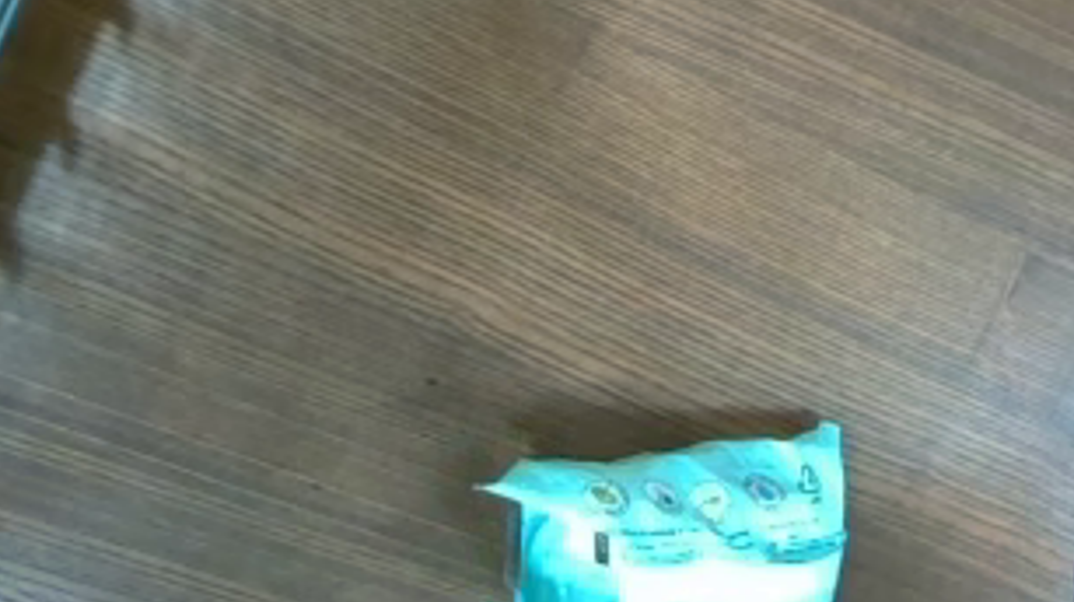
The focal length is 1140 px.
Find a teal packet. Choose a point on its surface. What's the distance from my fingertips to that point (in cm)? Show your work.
Where the fingertips would meet: pixel (514, 559), depth ≈ 9.5 cm
Teal packet: pixel (673, 551), depth ≈ 31.7 cm
Forward = object depth - fingertip depth = 31.7 - 9.5 = 22.2 cm
Right of the fingertips ≈ 4.2 cm
Down from the fingertips ≈ 7.6 cm
Distance = √(forward² + right² + down²) = √(22.2² + 4.2² + 7.6²) = 23.8 cm
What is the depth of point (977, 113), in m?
0.366
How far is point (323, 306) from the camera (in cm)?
33.5
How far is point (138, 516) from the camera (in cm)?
32.9
